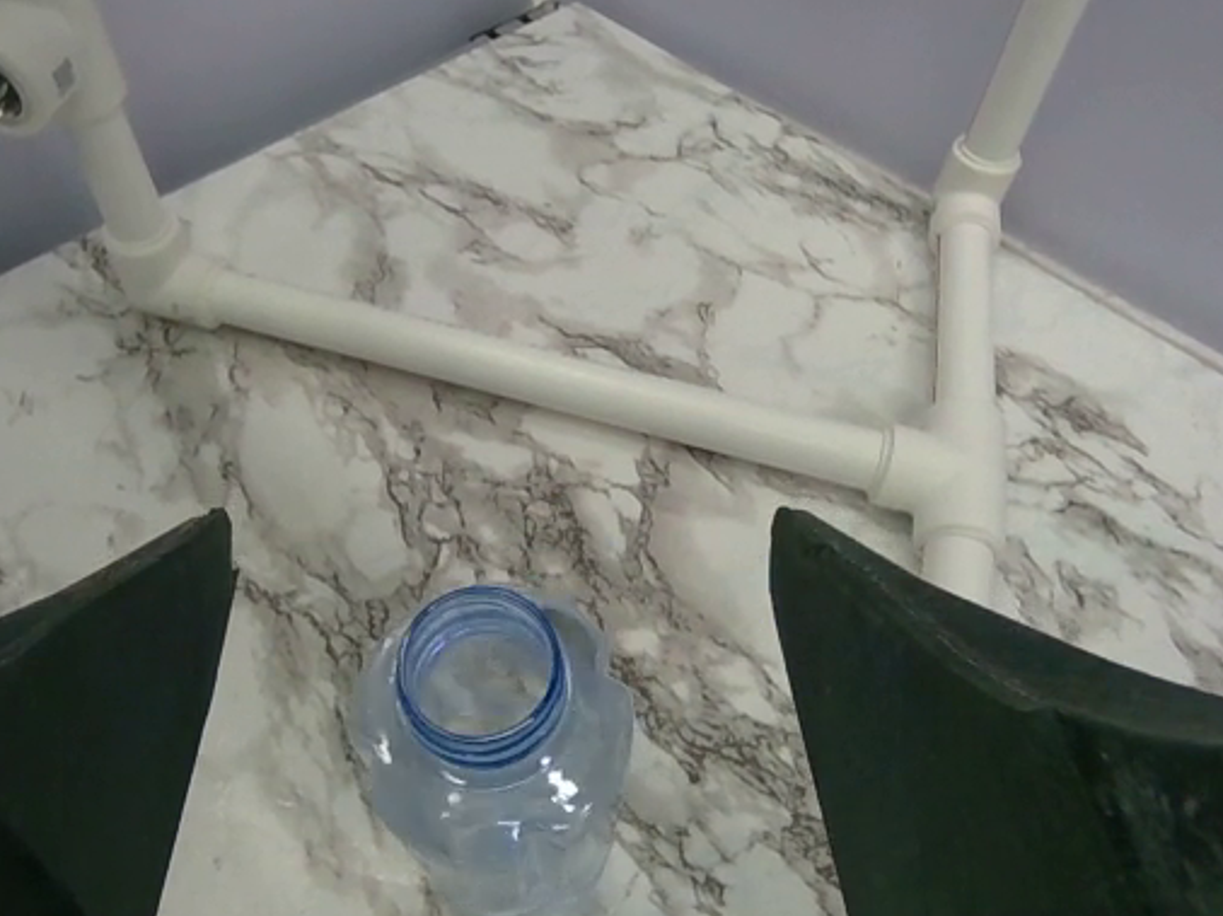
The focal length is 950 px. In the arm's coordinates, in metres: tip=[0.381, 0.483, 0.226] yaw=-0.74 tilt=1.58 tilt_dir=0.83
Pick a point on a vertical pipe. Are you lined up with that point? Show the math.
Vertical pipe: pixel (1055, 8)
Where the gripper would land, going straight down: (497, 593)
Error right in the picture ≈ 0.231 m
Error up in the picture ≈ 0.310 m
Picture right, in the arm's axes = (cos(yaw), sin(yaw)) = (cos(-0.74), sin(-0.74)) = (0.738, -0.674)
Picture up, in the arm's axes = (-sin(yaw), cos(yaw)) = (0.674, 0.738)
Move = error right × picture right + error up × picture up = 0.231 × (0.738, -0.674) + 0.310 × (0.674, 0.738) = (0.379, 0.073) m
Goal = tip + move = (0.381, 0.483) + (0.379, 0.073) = (0.760, 0.556) m
Distance to move = √(0.379² + 0.073²) = 0.386 m
Lined up (within 0.02 m)? 0.386 ≥ 0.02, so no
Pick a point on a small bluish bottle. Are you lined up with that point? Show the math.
Small bluish bottle: pixel (491, 726)
Where the gripper would land, going straight down: (497, 593)
Error right in the picture ≈ -0.001 m
Error up in the picture ≈ -0.016 m
Picture right, in the arm's axes = (cos(yaw), sin(yaw)) = (cos(-0.74), sin(-0.74)) = (0.738, -0.674)
Picture up, in the arm's axes = (-sin(yaw), cos(yaw)) = (0.674, 0.738)
Move = error right × picture right + error up × picture up = -0.001 × (0.738, -0.674) + (-0.016) × (0.674, 0.738) = (-0.012, -0.011) m
Goal = tip + move = (0.381, 0.483) + (-0.012, -0.011) = (0.369, 0.472) m
Distance to move = √((-0.012)² + (-0.011)²) = 0.016 m
Lined up (within 0.02 m)? 0.016 < 0.02, so yes
